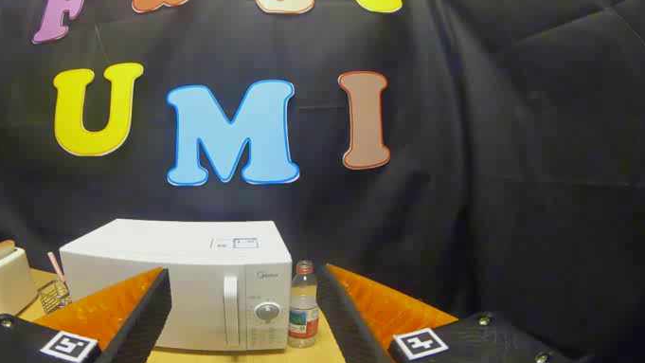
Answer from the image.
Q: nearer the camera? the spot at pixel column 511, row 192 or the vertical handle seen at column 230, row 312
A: the vertical handle seen at column 230, row 312
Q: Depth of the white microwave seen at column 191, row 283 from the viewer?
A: 42.7cm
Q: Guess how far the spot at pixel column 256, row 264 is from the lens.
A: 44.5cm
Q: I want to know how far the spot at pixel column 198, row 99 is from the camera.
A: 74.7cm
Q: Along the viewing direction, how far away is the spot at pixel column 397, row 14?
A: 83.0cm
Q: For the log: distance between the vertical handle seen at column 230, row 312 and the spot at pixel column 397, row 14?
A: 99.5cm
